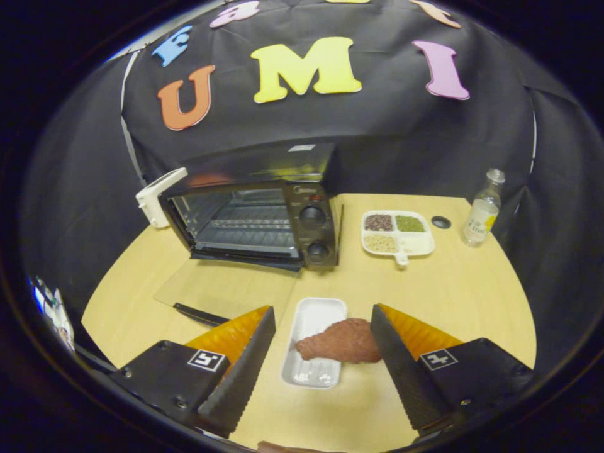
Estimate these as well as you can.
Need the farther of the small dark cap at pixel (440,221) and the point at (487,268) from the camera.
My answer is the small dark cap at pixel (440,221).
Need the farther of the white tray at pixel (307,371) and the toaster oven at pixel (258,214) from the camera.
My answer is the toaster oven.
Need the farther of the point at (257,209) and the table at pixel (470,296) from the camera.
My answer is the point at (257,209).
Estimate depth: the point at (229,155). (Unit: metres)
Depth: 0.680 metres.
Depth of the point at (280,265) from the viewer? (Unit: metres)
Somewhere near 0.368 metres.
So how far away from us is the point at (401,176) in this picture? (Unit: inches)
It's 24.1 inches away.
